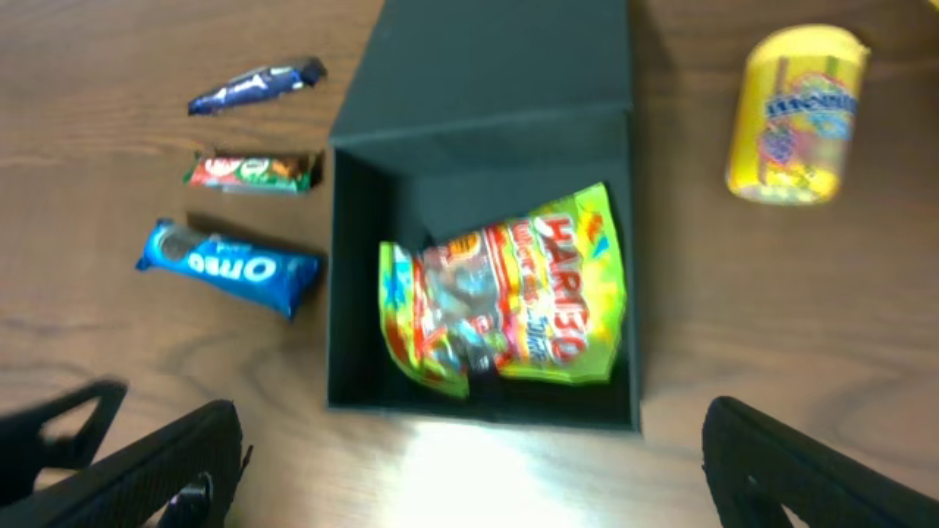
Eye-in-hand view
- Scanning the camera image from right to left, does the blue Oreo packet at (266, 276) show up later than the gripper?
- yes
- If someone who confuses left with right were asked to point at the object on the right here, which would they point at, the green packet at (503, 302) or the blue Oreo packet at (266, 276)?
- the blue Oreo packet
